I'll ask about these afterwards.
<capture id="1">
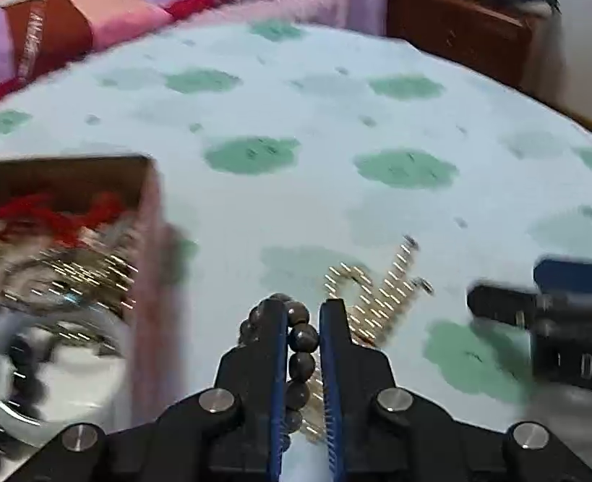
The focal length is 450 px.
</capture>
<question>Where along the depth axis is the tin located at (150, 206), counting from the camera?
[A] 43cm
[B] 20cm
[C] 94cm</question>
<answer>[B]</answer>
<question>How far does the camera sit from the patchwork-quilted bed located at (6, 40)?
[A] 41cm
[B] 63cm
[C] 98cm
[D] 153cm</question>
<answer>[B]</answer>
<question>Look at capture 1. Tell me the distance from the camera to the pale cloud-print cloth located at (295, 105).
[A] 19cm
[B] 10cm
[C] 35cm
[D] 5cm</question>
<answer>[C]</answer>
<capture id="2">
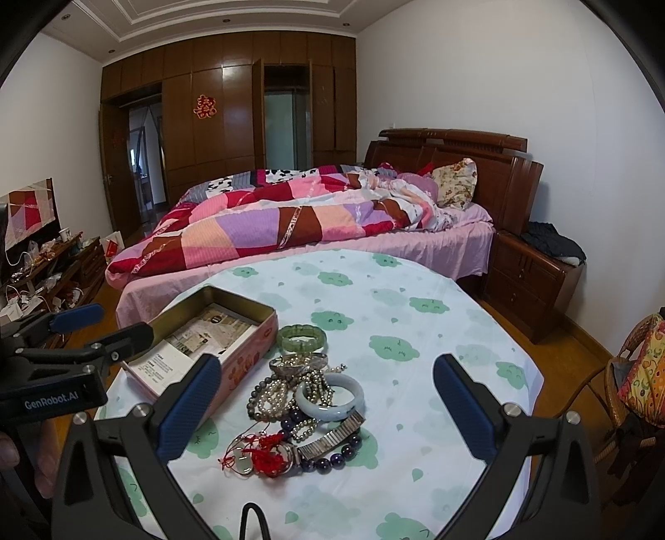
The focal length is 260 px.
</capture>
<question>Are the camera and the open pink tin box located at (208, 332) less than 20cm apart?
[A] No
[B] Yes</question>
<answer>[A]</answer>
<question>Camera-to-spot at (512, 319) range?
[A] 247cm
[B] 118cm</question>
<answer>[B]</answer>
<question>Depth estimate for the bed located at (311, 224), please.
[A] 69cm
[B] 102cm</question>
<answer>[B]</answer>
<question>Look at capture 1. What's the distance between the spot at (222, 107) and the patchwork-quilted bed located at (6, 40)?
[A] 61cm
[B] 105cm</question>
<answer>[A]</answer>
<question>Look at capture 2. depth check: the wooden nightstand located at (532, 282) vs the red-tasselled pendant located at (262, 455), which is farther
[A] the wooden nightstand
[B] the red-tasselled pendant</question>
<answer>[A]</answer>
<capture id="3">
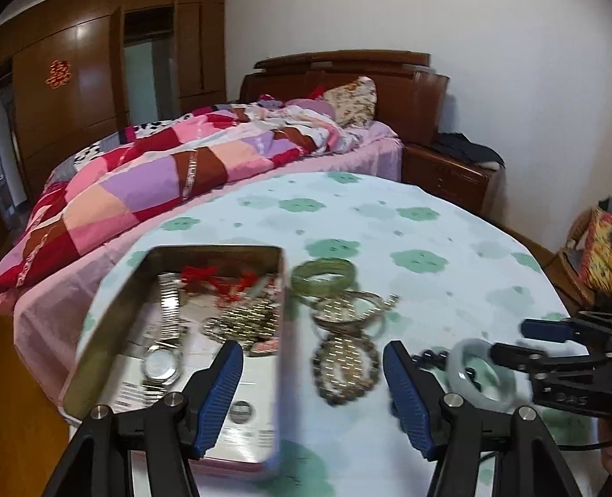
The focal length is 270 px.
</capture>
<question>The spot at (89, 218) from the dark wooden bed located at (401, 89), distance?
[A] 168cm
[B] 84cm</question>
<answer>[A]</answer>
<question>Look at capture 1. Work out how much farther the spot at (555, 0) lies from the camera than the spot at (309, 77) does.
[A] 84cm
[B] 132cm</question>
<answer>[A]</answer>
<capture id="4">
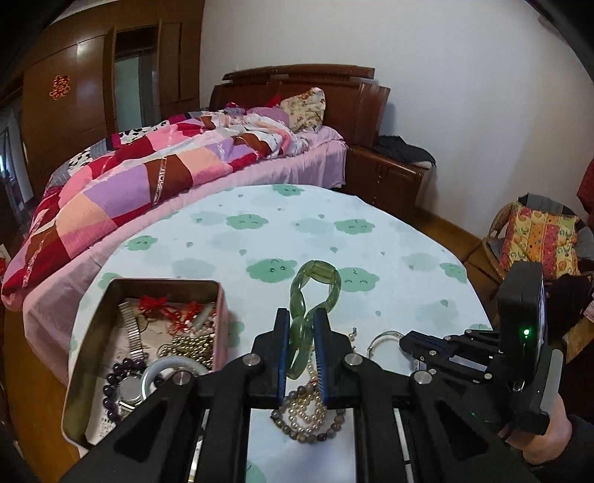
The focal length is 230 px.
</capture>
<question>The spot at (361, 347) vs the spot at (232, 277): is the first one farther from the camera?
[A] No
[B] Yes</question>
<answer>[A]</answer>
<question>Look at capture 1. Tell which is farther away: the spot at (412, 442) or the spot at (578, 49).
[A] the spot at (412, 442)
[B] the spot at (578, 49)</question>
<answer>[B]</answer>
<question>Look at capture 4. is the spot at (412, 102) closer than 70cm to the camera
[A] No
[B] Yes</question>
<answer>[A]</answer>
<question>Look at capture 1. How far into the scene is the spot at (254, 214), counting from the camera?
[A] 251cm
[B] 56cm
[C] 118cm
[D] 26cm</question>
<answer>[D]</answer>
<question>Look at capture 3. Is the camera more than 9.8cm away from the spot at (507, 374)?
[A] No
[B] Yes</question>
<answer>[B]</answer>
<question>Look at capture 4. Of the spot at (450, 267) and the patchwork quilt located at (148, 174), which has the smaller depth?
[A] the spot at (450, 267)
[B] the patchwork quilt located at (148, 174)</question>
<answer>[A]</answer>
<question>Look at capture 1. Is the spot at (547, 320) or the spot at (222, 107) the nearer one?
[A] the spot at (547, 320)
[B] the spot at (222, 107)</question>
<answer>[A]</answer>
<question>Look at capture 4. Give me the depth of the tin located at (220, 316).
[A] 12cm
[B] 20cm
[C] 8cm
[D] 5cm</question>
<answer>[B]</answer>
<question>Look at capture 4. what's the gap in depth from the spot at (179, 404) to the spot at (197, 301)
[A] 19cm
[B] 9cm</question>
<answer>[A]</answer>
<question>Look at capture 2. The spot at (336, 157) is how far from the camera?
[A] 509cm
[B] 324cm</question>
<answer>[B]</answer>
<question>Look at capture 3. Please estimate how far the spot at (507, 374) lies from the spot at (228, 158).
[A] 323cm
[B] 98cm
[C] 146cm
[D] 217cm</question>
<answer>[B]</answer>
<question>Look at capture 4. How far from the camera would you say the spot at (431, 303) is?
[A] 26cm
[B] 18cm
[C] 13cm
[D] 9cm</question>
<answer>[A]</answer>
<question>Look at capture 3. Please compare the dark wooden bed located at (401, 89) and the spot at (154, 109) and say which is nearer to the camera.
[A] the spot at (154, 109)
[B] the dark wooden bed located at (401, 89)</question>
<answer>[B]</answer>
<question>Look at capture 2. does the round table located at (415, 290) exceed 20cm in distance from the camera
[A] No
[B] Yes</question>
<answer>[B]</answer>
